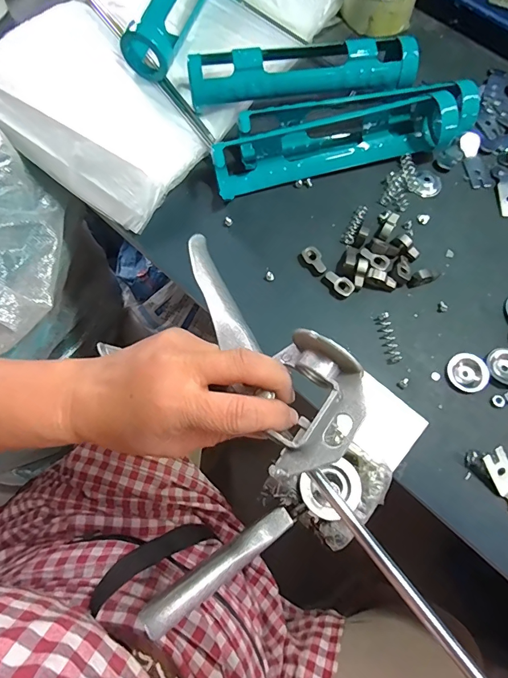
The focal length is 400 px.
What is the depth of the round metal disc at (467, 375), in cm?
36.2
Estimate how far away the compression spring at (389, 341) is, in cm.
37.1
